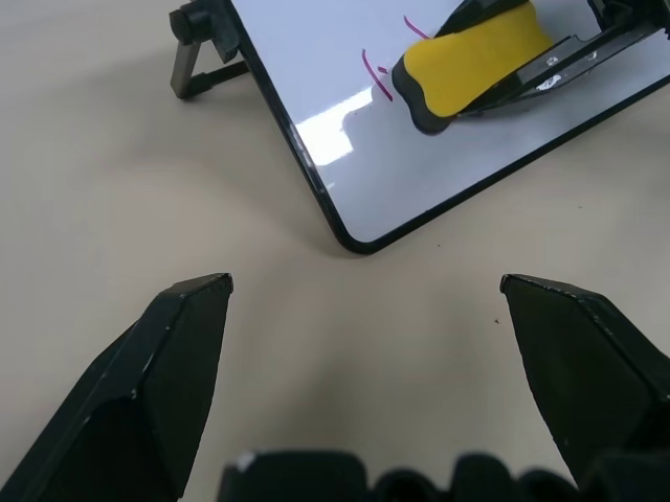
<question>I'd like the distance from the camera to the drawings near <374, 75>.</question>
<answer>17.9 cm</answer>
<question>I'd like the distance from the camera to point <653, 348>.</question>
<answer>6.5 cm</answer>
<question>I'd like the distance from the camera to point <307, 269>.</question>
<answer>16.8 cm</answer>
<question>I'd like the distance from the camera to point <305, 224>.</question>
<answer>18.1 cm</answer>
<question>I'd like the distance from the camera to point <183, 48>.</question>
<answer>18.2 cm</answer>
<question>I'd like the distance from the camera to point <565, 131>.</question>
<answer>20.6 cm</answer>
